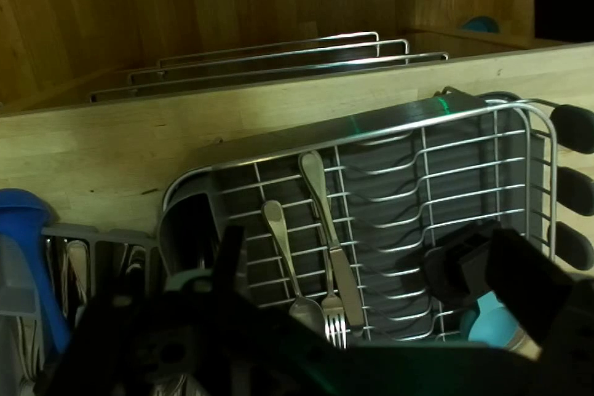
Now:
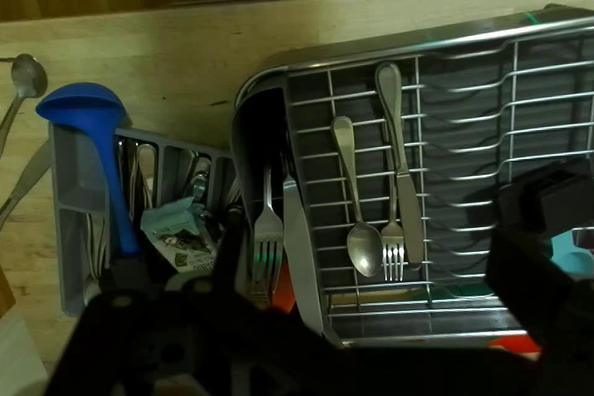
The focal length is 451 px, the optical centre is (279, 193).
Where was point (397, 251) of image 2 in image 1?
[338, 321]
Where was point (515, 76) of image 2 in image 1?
[425, 153]
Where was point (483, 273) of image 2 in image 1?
[421, 333]
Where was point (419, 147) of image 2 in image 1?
[348, 222]
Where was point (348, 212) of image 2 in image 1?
[287, 288]
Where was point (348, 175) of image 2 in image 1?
[283, 254]
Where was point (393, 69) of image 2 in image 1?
[315, 155]
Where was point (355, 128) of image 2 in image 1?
[285, 209]
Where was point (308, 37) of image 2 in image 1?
[233, 125]
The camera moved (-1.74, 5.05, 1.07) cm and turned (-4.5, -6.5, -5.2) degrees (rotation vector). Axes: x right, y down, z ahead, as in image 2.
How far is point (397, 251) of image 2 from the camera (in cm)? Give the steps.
Same point in image 1: (338, 321)
Lens distortion: small
Without the rotation = (338, 321) rotated by (4.5, 6.5, 5.2) degrees = (379, 293)
Shift in y = 293 - 251 = 42 px
Pixels from centre = 293 - 193 = 100 px
Depth = (focal length · move down - pixels from centre · move ahead) / shift = (451 · 5.05 - 100 · 1.07) / 42 = (2277.55 - 107) / 42 = 2170.55 / 42 = 51.7 cm
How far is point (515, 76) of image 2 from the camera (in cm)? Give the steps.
Same point in image 1: (425, 153)
Lens distortion: small
Without the rotation = (425, 153) rotated by (4.5, 6.5, 5.2) degrees = (490, 131)
Shift in y = 131 - 76 = 55 px
Pixels from centre = 131 - 193 = -62 px
Depth = (focal length · move down - pixels from centre · move ahead) / shift = (451 · 5.05 - (-62) · 1.07) / 55 = (2277.55 - (-66.34)) / 55 = 2343.89 / 55 = 42.6 cm
